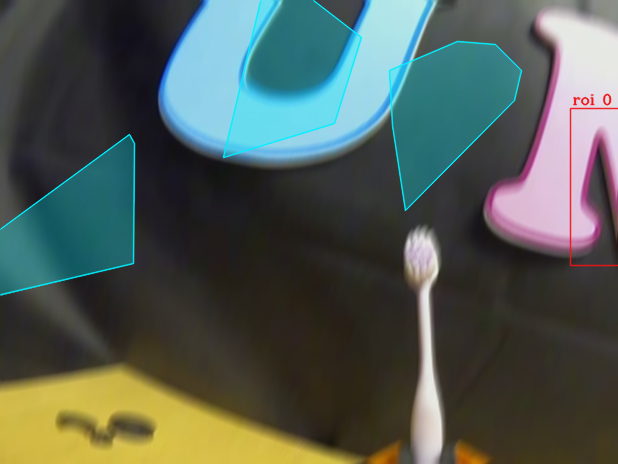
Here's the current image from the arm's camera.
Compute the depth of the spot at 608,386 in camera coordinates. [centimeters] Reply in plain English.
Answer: I'd say 30.6 cm.
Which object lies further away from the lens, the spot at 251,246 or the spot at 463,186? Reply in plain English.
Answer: The spot at 251,246 is deeper.
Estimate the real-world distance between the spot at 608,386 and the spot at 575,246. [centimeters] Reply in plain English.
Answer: Just about 17.8 cm.
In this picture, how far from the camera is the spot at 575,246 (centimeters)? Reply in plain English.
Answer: It's 32.6 cm away.
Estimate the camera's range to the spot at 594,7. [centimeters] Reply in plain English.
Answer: Close to 33.2 cm.
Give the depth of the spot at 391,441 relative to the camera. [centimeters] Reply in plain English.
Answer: I'd say 39.4 cm.
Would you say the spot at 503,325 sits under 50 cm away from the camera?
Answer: Yes.
